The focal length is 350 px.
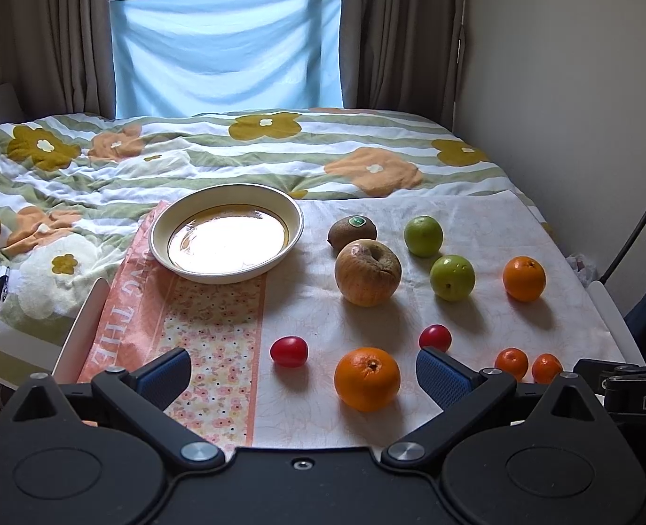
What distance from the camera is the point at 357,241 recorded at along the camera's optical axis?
1.214ft

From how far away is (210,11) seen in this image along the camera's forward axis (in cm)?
123.9

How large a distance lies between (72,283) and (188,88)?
123.1 centimetres

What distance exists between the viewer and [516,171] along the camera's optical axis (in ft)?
3.801

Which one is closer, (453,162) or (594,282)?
(594,282)

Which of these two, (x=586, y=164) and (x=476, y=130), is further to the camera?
(x=476, y=130)

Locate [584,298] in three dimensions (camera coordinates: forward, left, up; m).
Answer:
(0.389, -0.369, -0.047)

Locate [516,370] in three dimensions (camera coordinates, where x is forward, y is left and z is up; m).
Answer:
(0.294, -0.192, -0.104)

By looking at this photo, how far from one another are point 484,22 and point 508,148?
0.567 metres

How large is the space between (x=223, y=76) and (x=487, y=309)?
1575 millimetres

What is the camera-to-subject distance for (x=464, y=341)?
13.83 inches

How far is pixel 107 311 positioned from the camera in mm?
336

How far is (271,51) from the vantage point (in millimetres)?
1432

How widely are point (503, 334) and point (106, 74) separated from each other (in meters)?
1.787

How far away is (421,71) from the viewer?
4.708 feet

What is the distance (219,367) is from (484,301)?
0.312 meters

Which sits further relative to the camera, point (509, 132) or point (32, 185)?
point (509, 132)

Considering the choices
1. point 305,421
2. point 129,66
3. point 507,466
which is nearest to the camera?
point 507,466

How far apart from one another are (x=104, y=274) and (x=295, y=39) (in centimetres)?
137.3

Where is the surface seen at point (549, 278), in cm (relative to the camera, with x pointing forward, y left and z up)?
(42.9, -32.8, -2.0)

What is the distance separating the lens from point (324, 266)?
0.426 metres

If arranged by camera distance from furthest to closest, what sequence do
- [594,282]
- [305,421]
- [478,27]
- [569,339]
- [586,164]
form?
1. [478,27]
2. [586,164]
3. [594,282]
4. [569,339]
5. [305,421]

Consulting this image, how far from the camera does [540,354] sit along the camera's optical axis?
337 millimetres
